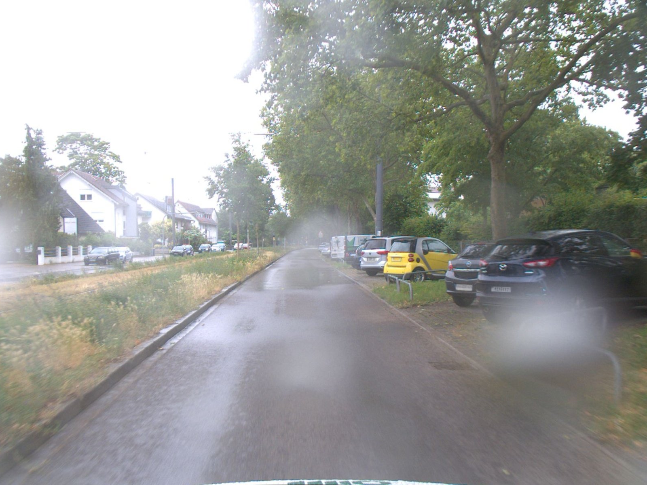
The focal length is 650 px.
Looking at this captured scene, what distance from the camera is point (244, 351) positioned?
9.02 m

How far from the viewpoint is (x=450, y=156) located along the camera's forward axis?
28909 millimetres

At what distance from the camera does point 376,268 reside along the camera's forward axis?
27686mm

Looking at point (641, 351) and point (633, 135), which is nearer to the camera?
point (641, 351)

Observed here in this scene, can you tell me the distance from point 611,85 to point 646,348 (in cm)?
1112

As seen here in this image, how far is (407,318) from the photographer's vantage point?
12.9 metres

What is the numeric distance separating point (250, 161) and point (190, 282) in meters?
16.7

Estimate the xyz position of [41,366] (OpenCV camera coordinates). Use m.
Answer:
(-2.59, 1.09, 5.93)

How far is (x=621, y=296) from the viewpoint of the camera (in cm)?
1096

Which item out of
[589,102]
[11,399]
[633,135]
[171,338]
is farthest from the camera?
[589,102]

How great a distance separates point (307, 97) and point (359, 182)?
26.0 m

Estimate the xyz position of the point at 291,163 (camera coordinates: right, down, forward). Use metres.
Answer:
(-2.34, -5.58, 47.88)

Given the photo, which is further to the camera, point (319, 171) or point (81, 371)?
point (319, 171)

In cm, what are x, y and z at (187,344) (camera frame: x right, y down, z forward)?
(-198, 141, 940)

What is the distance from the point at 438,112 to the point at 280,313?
14253mm

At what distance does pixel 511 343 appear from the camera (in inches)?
373

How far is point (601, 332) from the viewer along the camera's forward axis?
31.2ft

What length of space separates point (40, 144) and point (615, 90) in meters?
51.3

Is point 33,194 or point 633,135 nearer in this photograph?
point 633,135

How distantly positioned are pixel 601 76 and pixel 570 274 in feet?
22.6

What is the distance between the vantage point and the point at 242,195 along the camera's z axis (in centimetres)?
3311

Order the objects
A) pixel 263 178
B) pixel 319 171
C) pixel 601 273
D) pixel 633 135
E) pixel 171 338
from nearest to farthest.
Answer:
1. pixel 171 338
2. pixel 601 273
3. pixel 633 135
4. pixel 263 178
5. pixel 319 171

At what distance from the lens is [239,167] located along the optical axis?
33606mm
